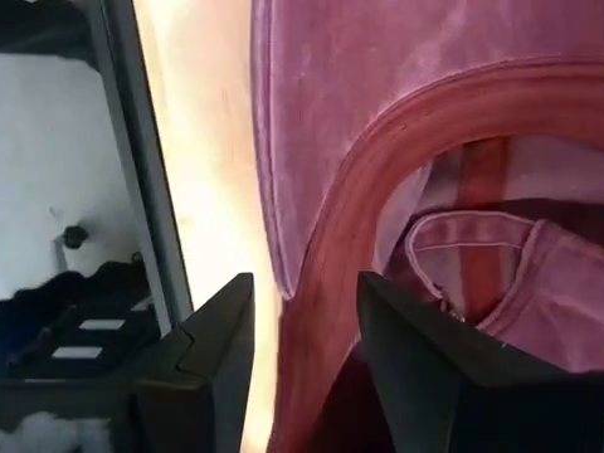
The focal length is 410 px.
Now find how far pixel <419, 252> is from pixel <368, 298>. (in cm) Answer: About 8.7 cm
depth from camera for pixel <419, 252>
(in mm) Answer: About 178 mm
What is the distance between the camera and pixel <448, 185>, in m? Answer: About 0.169 m
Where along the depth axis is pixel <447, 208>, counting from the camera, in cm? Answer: About 17.2 cm
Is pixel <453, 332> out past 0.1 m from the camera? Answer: No
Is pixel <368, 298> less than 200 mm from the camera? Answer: Yes
